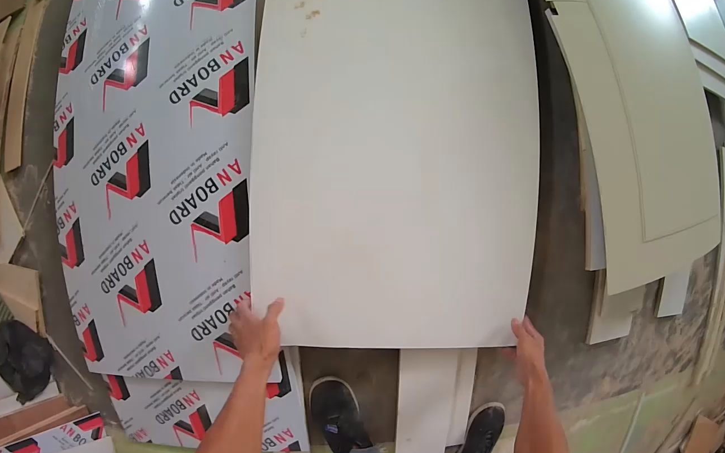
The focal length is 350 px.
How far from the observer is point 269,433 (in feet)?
2.12

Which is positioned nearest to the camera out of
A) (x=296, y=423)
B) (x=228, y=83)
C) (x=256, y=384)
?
(x=256, y=384)

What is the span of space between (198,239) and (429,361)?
0.51 m

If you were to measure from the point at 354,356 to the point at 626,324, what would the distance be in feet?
2.39

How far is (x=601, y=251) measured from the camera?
1.793ft

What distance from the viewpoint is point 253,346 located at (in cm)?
46.9

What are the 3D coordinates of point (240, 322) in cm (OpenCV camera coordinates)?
(-19.7, 15.1, 52.1)

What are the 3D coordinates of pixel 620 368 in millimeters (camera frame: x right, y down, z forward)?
(748, 371, 731)

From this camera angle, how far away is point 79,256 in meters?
0.57

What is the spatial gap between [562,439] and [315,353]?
49.8cm

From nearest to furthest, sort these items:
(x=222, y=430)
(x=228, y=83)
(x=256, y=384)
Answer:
(x=222, y=430) < (x=256, y=384) < (x=228, y=83)

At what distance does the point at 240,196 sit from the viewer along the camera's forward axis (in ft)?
1.92

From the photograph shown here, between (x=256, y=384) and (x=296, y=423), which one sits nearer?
(x=256, y=384)

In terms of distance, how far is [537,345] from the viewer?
0.53 m

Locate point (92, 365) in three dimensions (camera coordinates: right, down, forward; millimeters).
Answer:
(-645, 305, 592)

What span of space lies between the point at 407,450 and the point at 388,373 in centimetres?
20.3

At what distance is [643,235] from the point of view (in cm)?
51.5

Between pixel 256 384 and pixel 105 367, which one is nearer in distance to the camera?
pixel 256 384

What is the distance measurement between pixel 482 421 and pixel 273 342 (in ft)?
1.75

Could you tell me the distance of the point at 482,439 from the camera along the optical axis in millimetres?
662

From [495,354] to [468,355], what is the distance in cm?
7.7

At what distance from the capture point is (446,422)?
0.67m
